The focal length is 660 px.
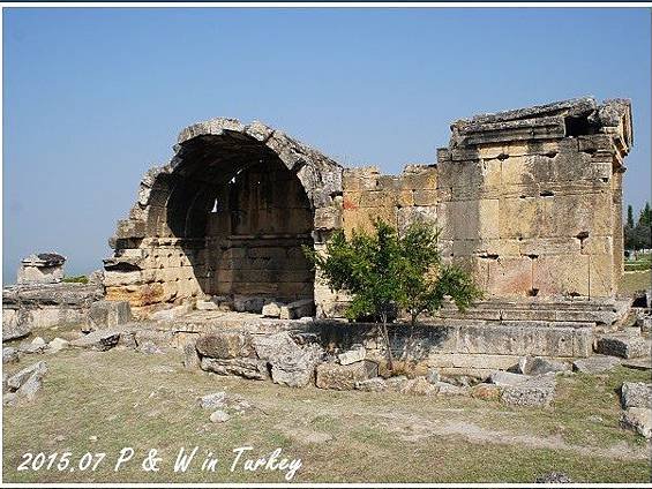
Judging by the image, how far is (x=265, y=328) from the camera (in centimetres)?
1290

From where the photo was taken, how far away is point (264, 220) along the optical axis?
1720cm

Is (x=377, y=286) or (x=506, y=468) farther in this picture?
(x=377, y=286)

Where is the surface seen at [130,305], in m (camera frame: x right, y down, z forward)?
(-4.42, 1.37, 14.95)

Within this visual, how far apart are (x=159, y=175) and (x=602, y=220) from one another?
927 centimetres

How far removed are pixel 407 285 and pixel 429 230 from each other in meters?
1.35

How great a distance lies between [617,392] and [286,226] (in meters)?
10.2

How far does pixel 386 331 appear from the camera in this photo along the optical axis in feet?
33.4

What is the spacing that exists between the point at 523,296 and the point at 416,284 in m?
2.63

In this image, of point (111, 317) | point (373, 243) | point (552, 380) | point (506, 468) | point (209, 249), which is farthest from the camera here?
point (209, 249)

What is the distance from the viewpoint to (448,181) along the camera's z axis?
12151 mm

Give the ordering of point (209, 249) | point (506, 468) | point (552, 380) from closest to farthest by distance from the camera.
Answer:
1. point (506, 468)
2. point (552, 380)
3. point (209, 249)

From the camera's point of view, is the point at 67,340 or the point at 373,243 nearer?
the point at 373,243

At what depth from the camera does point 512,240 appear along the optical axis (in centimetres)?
1160

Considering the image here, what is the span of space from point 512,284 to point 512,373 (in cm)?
267

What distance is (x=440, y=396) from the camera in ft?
28.0

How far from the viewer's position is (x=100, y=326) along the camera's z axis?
46.6 feet

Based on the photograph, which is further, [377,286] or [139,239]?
[139,239]

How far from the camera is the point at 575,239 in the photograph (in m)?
11.2

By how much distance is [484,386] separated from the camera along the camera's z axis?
846cm

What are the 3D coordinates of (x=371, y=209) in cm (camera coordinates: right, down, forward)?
(87, -68, 1276)

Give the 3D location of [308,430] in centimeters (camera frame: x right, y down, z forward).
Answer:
(-19, 204, 722)

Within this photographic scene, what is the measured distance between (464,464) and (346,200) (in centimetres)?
747
